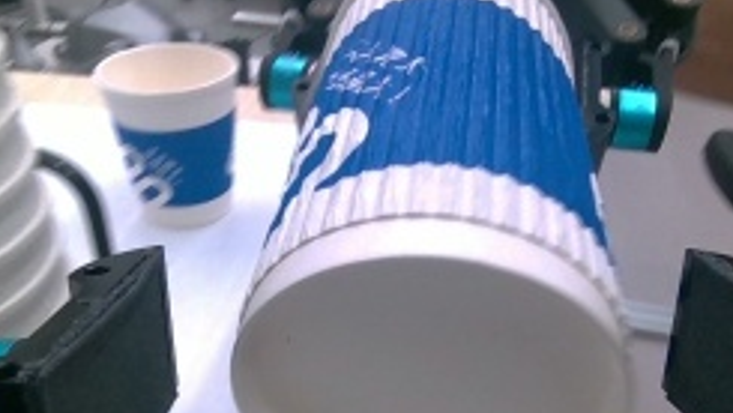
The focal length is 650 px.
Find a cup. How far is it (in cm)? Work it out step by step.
Position in the image: (157, 67)
Endpoints: (166, 43), (166, 222)
Apparent size = 222 − 43 = 179 px
Physical size ≈ 11.0 cm
Depth = focal length × physical size ÷ apparent size = 650 × 11.0 ÷ 179 = 39.9 cm
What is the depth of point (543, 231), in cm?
9.1
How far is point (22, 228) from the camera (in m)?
0.169
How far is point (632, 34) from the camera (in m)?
0.174
